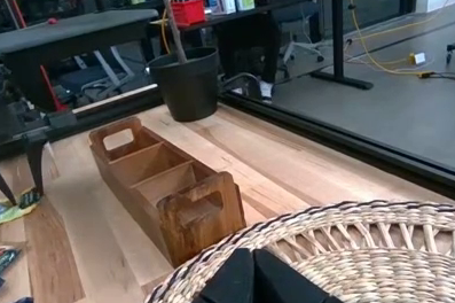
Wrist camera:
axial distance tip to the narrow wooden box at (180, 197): 0.20 meters
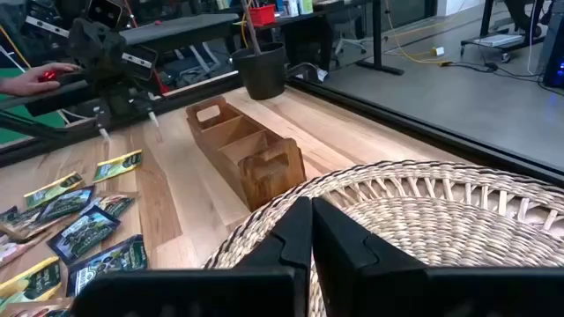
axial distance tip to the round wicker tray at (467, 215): 0.13 meters
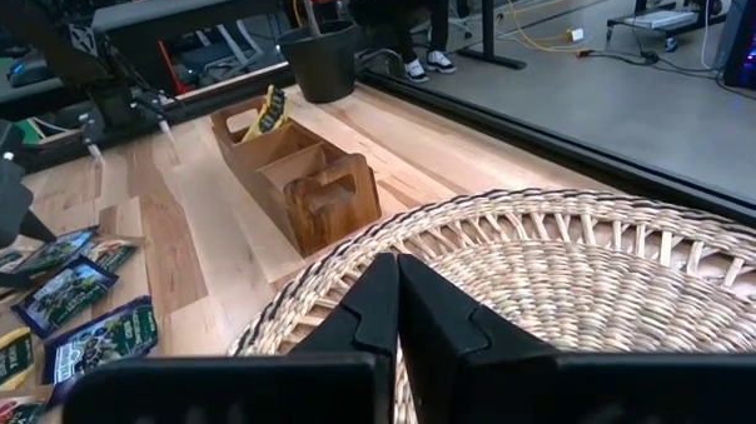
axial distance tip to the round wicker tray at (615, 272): 0.12 meters
